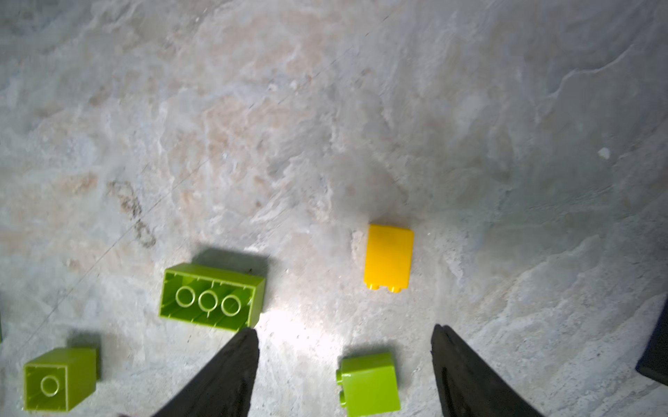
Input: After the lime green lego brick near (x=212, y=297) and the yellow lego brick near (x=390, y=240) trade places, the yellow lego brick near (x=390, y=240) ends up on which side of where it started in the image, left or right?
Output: left
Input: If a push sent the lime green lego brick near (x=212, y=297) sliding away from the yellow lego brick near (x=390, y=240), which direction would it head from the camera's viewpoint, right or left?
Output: left
